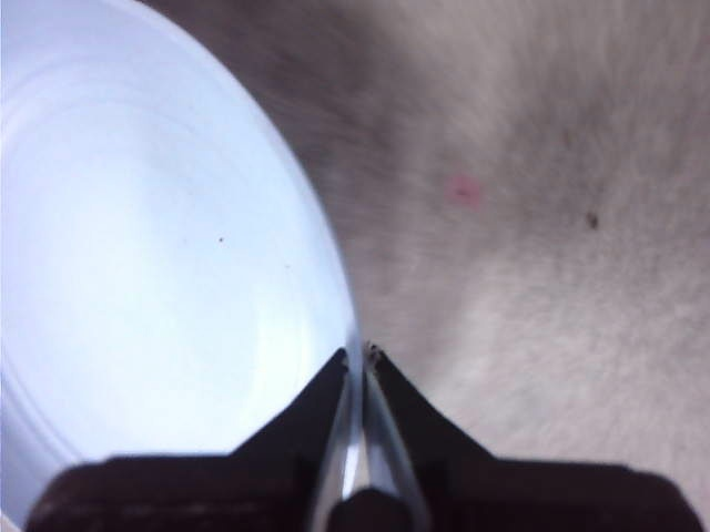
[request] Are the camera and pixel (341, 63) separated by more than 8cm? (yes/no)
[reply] Yes
